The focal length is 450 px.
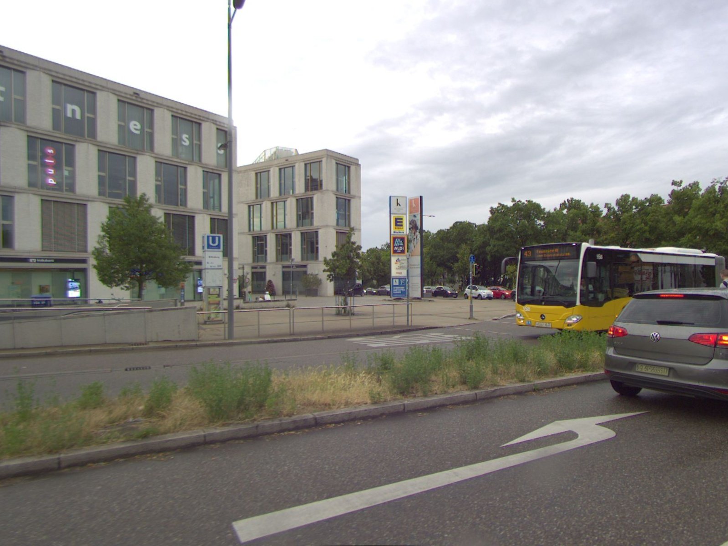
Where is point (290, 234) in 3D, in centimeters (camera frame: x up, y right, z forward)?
(451, -894, 5501)

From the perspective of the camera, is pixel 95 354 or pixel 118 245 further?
pixel 118 245

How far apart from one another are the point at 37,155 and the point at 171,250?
12.6m

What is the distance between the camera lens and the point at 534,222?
6218 centimetres

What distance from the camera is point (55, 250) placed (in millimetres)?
31188

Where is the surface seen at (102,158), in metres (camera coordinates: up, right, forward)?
(8.12, -19.35, 33.70)

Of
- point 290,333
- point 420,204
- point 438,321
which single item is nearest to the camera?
point 290,333

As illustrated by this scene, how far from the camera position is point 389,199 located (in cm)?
4277

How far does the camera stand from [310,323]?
1794 centimetres

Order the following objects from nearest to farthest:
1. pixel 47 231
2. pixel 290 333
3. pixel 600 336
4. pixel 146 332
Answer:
1. pixel 600 336
2. pixel 146 332
3. pixel 290 333
4. pixel 47 231

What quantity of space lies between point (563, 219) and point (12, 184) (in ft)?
204

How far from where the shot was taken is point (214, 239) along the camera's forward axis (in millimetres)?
19774

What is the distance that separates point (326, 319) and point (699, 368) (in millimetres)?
15614

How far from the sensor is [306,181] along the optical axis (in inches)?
2140

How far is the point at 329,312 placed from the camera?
2369cm

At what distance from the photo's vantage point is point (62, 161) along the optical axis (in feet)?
104

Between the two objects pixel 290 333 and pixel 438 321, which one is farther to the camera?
pixel 438 321

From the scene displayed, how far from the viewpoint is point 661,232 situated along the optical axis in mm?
57003

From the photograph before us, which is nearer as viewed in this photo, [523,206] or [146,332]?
[146,332]

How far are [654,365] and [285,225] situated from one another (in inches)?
2067

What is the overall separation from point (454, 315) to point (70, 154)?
95.0 feet

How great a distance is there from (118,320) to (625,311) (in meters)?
12.5

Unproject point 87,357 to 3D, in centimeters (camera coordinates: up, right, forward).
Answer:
(-185, -629, 1032)
